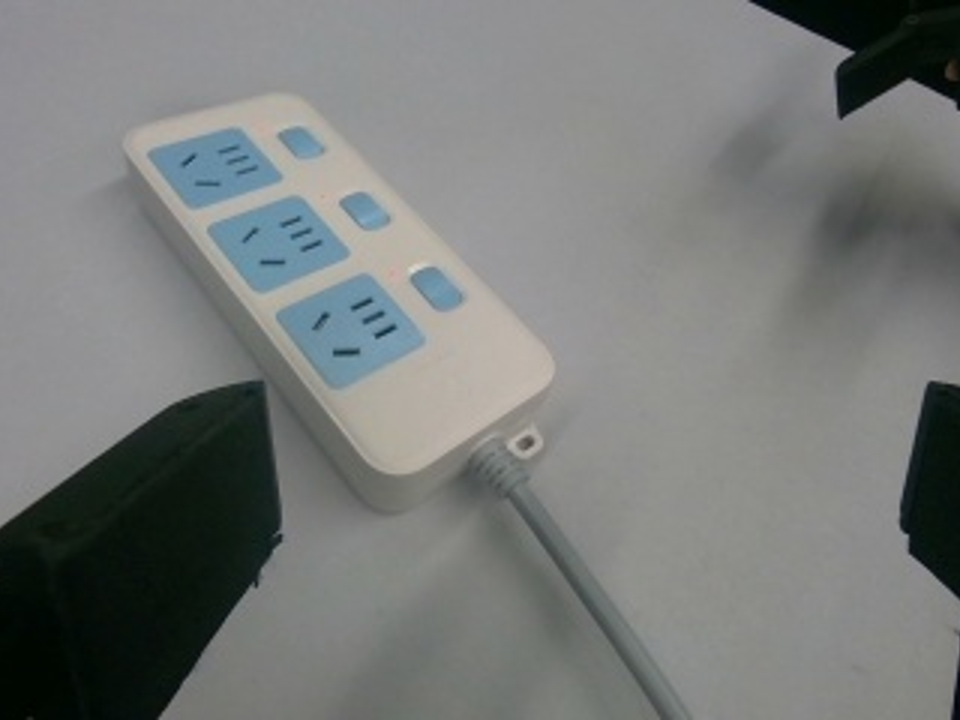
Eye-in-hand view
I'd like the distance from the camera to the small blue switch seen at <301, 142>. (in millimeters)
~244 mm.
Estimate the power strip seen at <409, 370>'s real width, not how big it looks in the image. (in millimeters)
~74 mm.
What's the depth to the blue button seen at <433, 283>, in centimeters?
~22.0 cm.
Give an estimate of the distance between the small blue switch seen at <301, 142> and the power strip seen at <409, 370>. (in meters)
~0.108 m.
